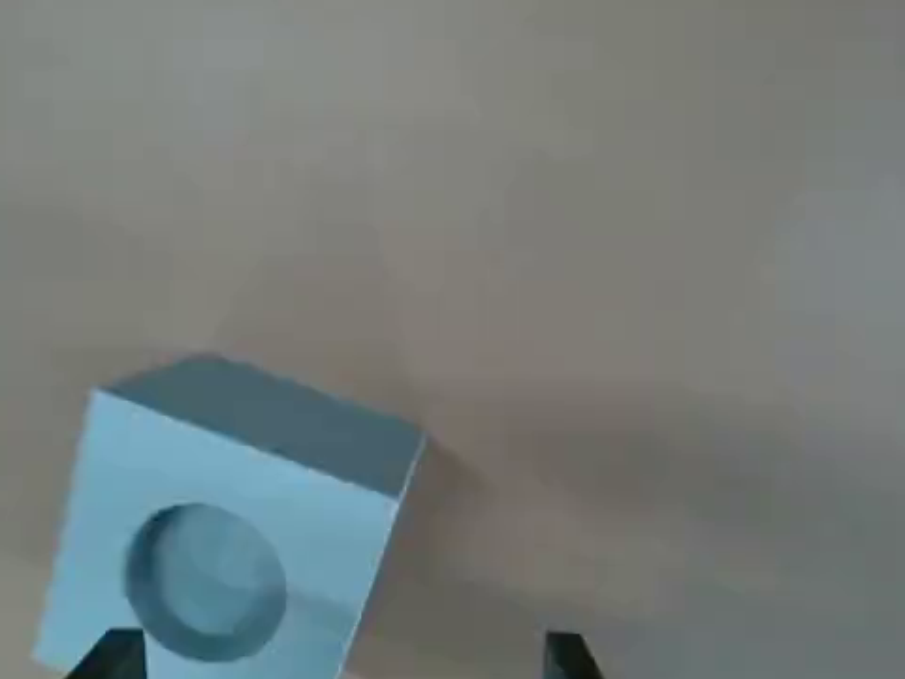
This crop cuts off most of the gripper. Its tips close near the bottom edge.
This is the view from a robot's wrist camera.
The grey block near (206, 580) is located 0.082 meters from the end effector's fingertips.
